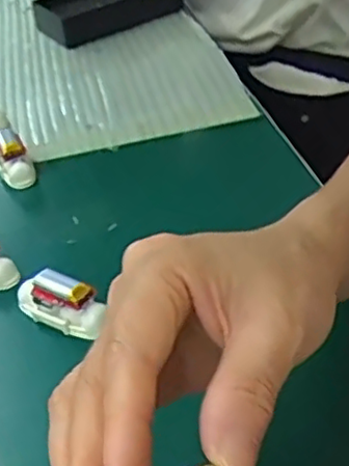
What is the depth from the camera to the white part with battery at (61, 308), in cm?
38.1
